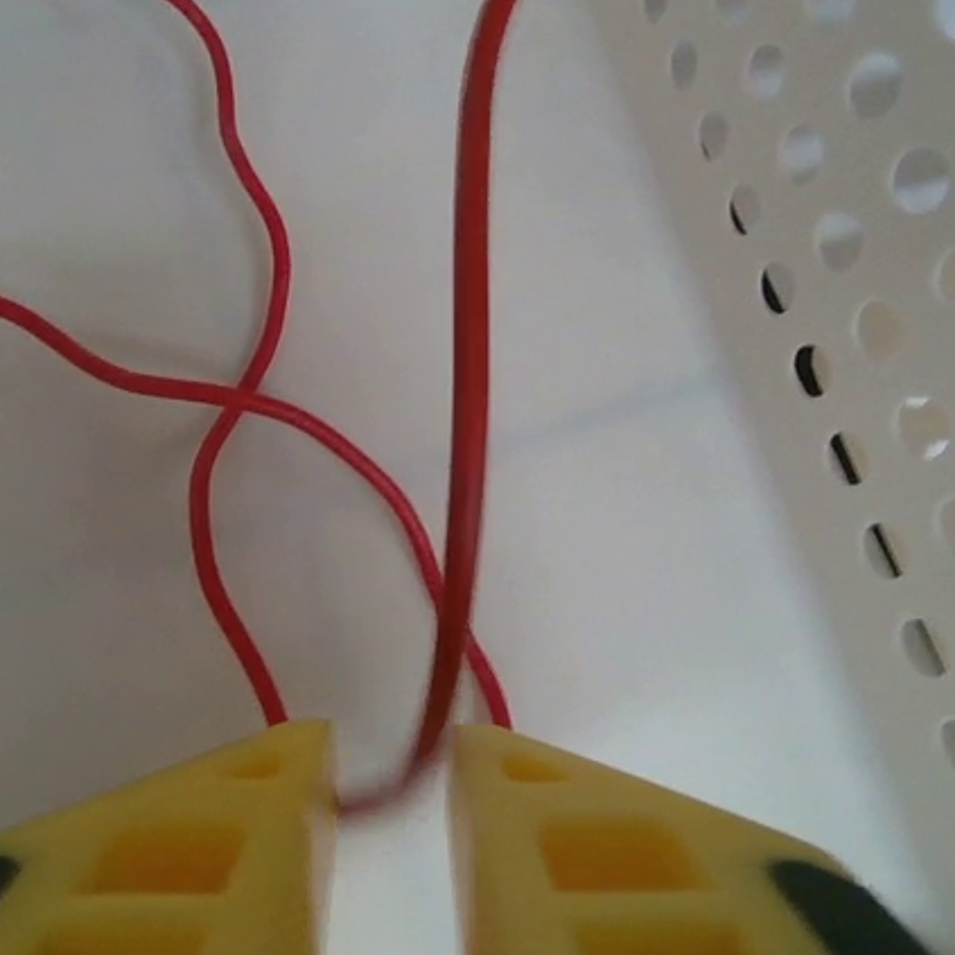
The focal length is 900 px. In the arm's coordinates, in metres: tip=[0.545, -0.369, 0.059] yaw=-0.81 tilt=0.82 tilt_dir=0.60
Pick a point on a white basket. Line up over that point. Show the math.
White basket: at (865, 75)
Where the gripper would land: (341, 764)
Gap right in the image ≈ 0.066 m
Gap up in the image ≈ 0.091 m
Image right, in the arm's axes = (cos(yaw), sin(yaw)) = (cos(-0.81), sin(-0.81)) = (0.689, -0.724)
Image up, in the arm's axes = (-sin(yaw), cos(yaw)) = (0.724, 0.689)
Move = gap right · image right + gap up · image up = 0.066 · (0.689, -0.724) + 0.091 · (0.724, 0.689) = (0.111, 0.015) m
Target = tip + move = (0.545, -0.369) + (0.111, 0.015) = (0.656, -0.354) m
Distance to move = √(0.111² + 0.015²) = 0.112 m
Lined up to begin with (within 0.02 m)? 0.112 ≥ 0.02, so no
